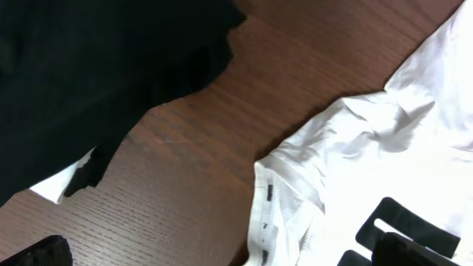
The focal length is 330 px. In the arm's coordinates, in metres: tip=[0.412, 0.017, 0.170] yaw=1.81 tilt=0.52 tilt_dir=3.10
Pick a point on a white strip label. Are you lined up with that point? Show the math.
White strip label: at (265, 218)
Spot straight below the gripper: (188, 184)
Error right in the image: about 0.067 m
Error up in the image: about -0.029 m
Image right, in the arm's axes = (cos(yaw), sin(yaw)) = (cos(1.81), sin(1.81)) = (-0.237, 0.972)
Image up, in the arm's axes = (-sin(yaw), cos(yaw)) = (-0.972, -0.237)
Move = error right * image right + error up * image up = 0.067 * (-0.237, 0.972) + (-0.029) * (-0.972, -0.237) = (0.012, 0.072) m
Goal = tip + move = (0.412, 0.017) + (0.012, 0.072) = (0.424, 0.089) m
Distance to move = sqrt(0.012^2 + 0.072^2) = 0.073 m
Lined up (within 0.02 m)? 0.073 >= 0.02, so no
